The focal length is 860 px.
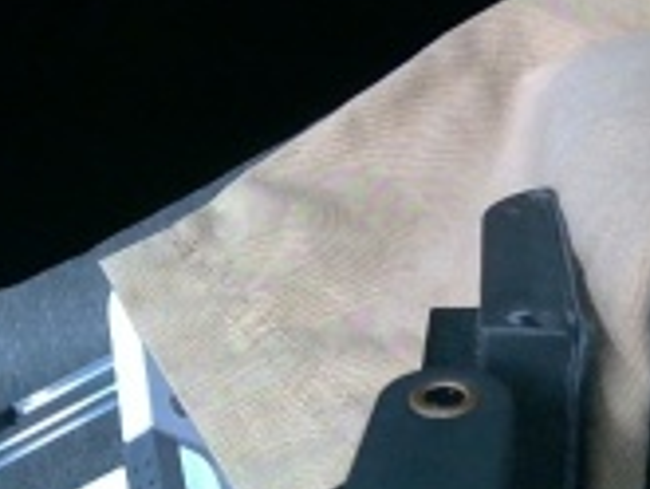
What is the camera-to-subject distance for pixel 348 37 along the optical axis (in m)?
1.066

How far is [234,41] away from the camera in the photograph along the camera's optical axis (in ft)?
3.414

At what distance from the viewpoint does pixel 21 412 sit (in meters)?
1.364

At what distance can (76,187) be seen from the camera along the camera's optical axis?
3.829ft

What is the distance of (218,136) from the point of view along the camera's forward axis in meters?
1.143

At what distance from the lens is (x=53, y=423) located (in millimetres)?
1329

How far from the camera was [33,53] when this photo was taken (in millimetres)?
1003

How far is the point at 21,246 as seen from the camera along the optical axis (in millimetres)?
1234

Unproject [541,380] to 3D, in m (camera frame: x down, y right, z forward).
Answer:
(0.012, 0.019, 0.076)

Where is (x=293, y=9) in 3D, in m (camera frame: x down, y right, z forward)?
(-0.277, -0.034, 1.023)

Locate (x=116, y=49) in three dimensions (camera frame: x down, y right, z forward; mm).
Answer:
(-221, -228, 1018)

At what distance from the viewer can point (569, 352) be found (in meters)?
0.075
